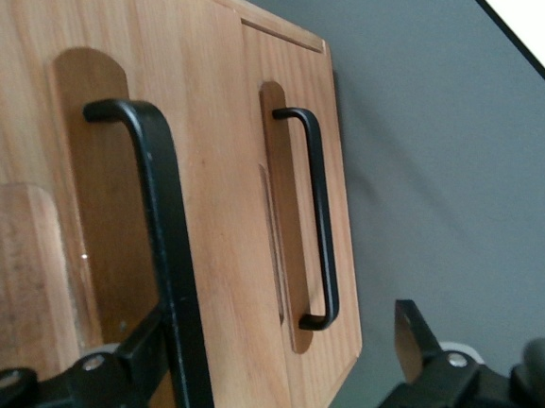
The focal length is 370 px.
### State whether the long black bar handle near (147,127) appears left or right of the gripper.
left

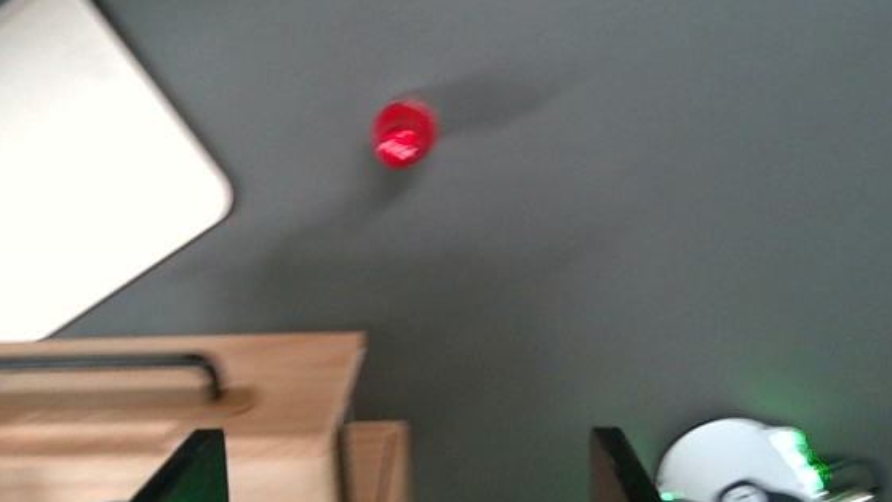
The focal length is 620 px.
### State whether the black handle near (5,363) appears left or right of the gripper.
left

